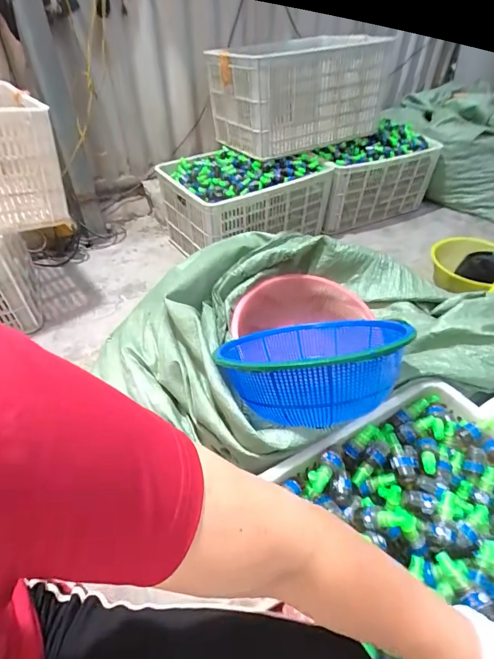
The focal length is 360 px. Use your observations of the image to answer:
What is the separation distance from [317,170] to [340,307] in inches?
26.13

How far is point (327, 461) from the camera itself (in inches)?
20.55

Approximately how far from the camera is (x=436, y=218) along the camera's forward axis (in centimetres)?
166.1

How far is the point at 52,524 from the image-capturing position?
153 millimetres

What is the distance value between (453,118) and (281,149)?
2.755ft

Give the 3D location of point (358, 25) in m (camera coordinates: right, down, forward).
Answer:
(0.550, -1.495, 1.757)

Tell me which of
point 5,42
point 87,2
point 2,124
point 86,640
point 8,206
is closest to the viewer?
point 86,640

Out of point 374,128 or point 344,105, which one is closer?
point 344,105

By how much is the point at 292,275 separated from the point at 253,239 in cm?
16.5

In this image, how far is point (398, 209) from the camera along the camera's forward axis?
1670mm

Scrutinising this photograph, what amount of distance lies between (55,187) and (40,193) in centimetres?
4.6

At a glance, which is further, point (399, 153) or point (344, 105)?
point (399, 153)

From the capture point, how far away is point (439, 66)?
2089 millimetres

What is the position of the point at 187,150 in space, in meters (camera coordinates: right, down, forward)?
(-0.287, -0.862, 1.722)

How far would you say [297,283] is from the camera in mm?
937

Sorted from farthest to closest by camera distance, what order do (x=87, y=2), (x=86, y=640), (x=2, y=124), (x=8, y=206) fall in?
(x=87, y=2) > (x=8, y=206) > (x=2, y=124) > (x=86, y=640)

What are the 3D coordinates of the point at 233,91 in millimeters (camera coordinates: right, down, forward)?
(-45, -813, 1220)

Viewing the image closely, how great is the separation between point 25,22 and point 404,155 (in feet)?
4.504

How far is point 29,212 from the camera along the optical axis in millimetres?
1027

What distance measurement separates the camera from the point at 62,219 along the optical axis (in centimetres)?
106.8

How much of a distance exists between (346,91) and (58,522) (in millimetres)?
1507

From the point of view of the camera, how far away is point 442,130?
1.545m
